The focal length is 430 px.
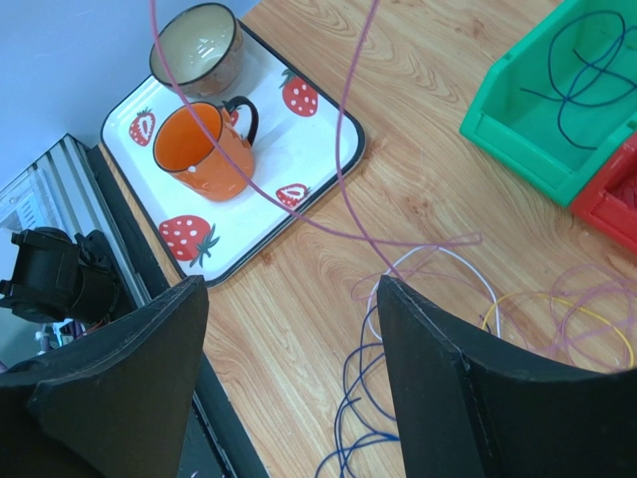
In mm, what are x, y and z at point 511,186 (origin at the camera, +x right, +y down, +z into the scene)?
(183, -50, 418)

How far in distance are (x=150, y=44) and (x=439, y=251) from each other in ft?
1.732

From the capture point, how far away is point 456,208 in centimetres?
42.8

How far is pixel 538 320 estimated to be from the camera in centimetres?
37.2

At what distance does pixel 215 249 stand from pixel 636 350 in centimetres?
40.3

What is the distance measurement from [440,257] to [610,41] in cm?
26.7

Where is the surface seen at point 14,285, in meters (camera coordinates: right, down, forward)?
(-0.279, 0.042, 0.373)

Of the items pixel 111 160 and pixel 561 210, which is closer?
pixel 561 210

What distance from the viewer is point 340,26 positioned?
0.558 meters

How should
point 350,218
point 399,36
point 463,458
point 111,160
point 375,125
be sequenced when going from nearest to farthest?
point 463,458 < point 350,218 < point 375,125 < point 399,36 < point 111,160

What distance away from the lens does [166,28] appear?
1.835 ft

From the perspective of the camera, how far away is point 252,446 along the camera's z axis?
0.410m

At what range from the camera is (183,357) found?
0.114 m

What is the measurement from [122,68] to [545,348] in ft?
2.170

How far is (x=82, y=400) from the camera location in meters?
0.061

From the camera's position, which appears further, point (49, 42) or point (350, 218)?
point (49, 42)

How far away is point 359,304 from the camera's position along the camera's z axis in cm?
42.4

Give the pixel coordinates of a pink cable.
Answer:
(338, 139)
